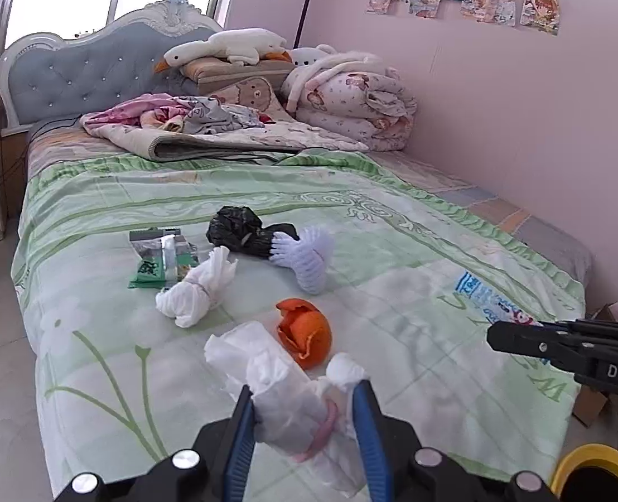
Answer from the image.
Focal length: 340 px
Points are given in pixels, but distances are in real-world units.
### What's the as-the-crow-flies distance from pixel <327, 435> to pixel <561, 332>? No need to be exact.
approx 15 cm

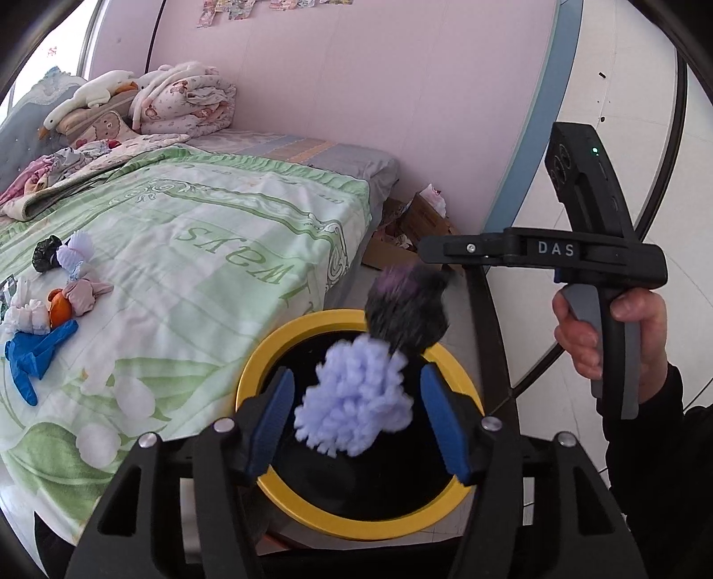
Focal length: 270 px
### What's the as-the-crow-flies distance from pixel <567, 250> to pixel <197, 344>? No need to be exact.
approx 33 cm

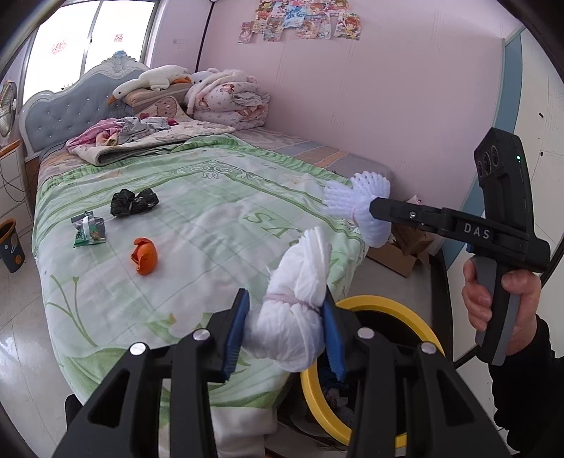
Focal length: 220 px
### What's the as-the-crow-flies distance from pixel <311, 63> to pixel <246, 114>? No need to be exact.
approx 72 cm

